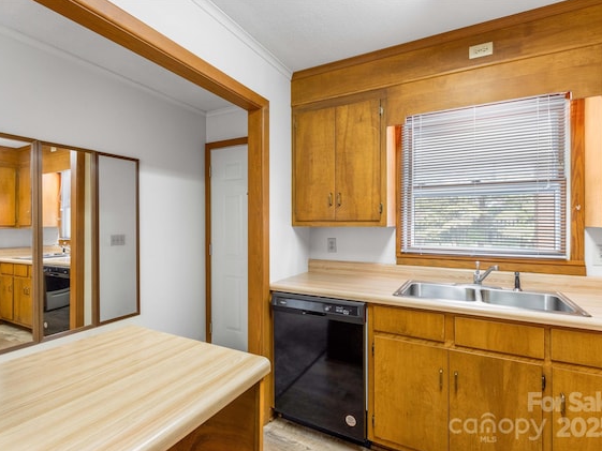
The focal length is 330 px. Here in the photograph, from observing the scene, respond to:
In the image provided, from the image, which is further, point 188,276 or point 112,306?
point 188,276

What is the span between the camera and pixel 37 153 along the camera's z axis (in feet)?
7.23

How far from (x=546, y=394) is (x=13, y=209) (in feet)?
10.9

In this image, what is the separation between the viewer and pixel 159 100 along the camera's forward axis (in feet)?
10.1

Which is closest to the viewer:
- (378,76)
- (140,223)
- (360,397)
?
(360,397)

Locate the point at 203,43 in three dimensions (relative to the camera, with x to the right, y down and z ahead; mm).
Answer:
(-532, -993, 1772)

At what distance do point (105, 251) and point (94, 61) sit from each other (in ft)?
4.82

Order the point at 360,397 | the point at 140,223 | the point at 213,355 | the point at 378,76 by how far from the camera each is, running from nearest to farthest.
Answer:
1. the point at 213,355
2. the point at 360,397
3. the point at 378,76
4. the point at 140,223

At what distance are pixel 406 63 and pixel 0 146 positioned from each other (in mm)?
2692

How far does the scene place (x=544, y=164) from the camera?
2.14 meters

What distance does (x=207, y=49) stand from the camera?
1.80 metres

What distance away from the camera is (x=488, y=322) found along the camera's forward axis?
66.2 inches

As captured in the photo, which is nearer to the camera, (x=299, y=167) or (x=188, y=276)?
(x=299, y=167)

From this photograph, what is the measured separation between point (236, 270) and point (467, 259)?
2.14 m

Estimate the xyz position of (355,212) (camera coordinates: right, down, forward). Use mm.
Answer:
(404, -95, 2424)

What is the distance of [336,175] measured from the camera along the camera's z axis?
2.48 meters

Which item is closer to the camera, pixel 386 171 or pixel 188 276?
pixel 386 171

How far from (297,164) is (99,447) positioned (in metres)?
2.25

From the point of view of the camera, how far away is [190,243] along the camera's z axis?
11.1ft

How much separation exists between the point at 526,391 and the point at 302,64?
8.09ft

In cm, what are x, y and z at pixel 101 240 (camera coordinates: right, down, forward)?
(-161, 12, 260)

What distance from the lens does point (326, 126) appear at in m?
2.51

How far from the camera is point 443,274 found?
2.37m
